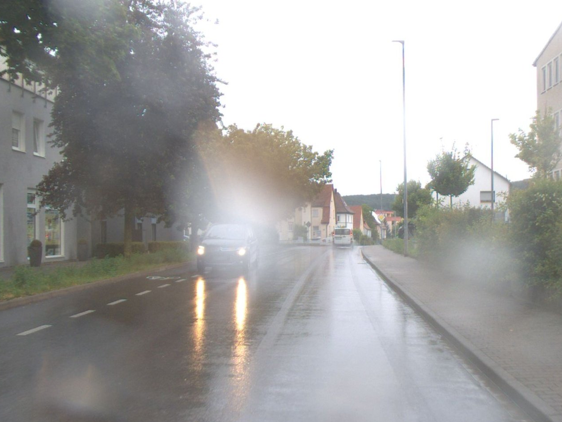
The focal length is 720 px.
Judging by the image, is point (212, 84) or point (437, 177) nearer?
point (212, 84)

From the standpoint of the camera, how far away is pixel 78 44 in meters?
11.0

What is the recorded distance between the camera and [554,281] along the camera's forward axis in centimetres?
1144

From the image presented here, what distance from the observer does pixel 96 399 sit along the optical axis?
256 inches

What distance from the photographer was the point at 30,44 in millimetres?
11441

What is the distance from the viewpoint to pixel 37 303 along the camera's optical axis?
14310 millimetres

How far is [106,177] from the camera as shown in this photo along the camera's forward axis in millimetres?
23697

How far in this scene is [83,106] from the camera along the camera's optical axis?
2414 centimetres

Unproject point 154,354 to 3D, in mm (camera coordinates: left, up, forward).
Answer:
(1490, -1618, 8648)

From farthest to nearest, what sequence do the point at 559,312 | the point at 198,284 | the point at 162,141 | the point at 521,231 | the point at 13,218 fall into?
1. the point at 198,284
2. the point at 13,218
3. the point at 162,141
4. the point at 521,231
5. the point at 559,312

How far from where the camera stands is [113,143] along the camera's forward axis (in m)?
23.8

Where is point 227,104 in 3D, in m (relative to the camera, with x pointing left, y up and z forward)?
(1.76, 3.36, 24.15)

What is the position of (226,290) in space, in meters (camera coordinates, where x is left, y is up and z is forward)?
(1.89, -2.66, 25.46)

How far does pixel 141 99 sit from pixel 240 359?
17696mm

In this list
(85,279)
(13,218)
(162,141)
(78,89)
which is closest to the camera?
(85,279)

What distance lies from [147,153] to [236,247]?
4.35 metres

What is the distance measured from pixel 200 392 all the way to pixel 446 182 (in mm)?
33727

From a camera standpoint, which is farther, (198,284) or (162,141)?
(198,284)

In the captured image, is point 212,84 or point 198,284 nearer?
point 212,84

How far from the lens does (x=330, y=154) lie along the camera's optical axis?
71208 millimetres

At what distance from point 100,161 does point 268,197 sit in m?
42.0

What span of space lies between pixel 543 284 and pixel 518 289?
1.74 meters

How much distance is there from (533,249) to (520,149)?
10.7 meters
